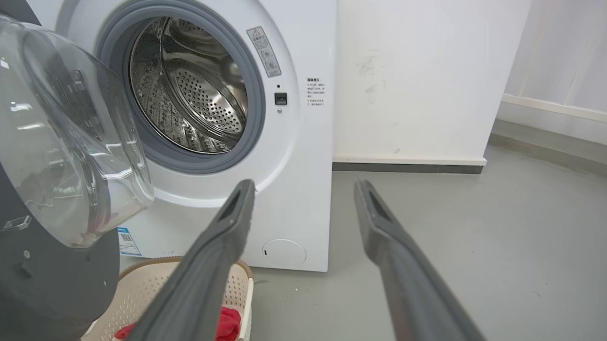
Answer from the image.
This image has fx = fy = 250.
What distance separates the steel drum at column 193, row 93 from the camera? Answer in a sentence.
Looking through the camera, the steel drum at column 193, row 93 is about 0.862 m away.
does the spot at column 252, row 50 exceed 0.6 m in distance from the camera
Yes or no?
No
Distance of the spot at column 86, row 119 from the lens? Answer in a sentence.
The camera sees the spot at column 86, row 119 at a depth of 0.260 m.
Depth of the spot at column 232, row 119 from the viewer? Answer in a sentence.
The distance between the camera and the spot at column 232, row 119 comes out to 0.894 m.
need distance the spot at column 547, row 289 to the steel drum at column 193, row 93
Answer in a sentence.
A straight line from the spot at column 547, row 289 to the steel drum at column 193, row 93 would be 1.190 m long.
